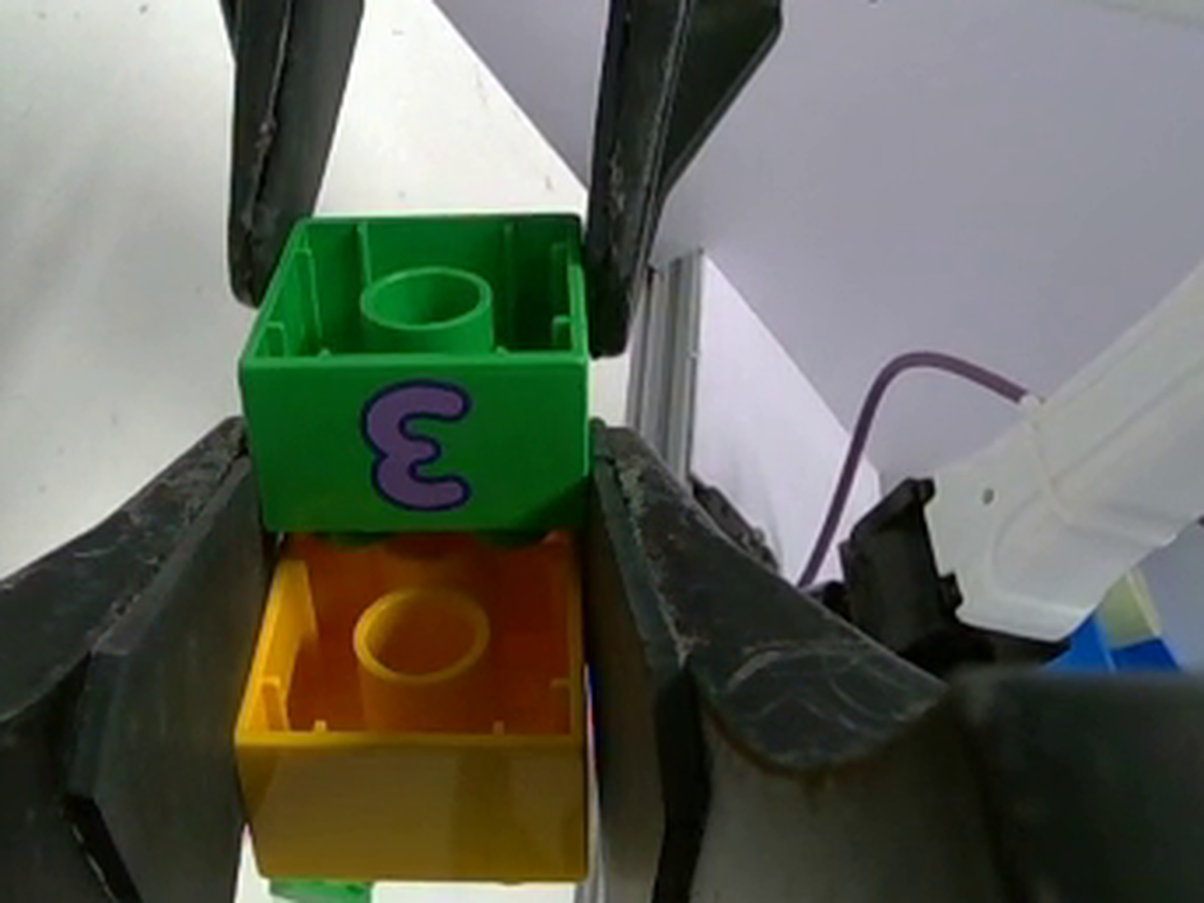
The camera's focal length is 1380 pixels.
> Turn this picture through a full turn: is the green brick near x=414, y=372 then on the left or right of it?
Left.
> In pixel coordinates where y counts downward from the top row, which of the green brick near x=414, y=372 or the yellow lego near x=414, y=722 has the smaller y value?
The green brick.
